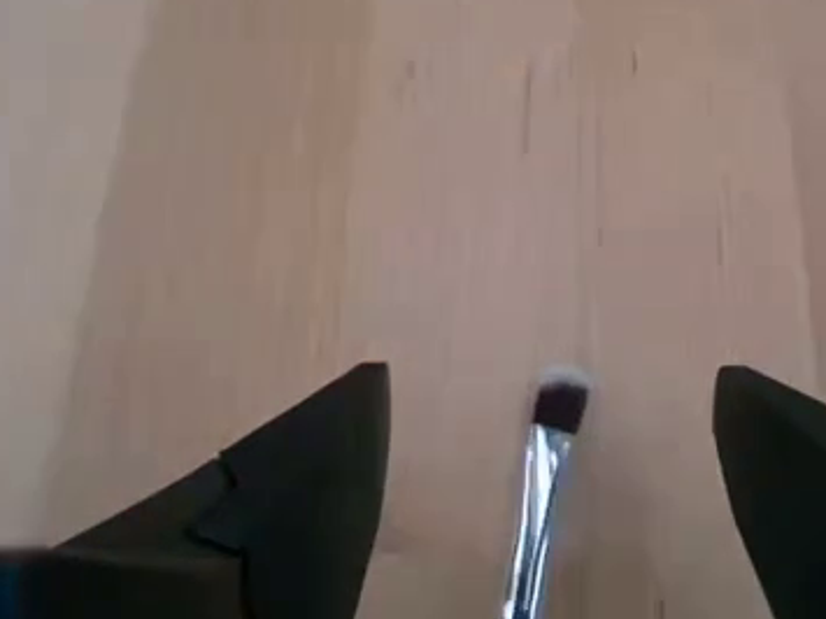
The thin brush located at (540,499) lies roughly 0.035 m from the fingertips.
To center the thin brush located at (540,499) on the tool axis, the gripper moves 0.001 m to the left and 0.031 m down.
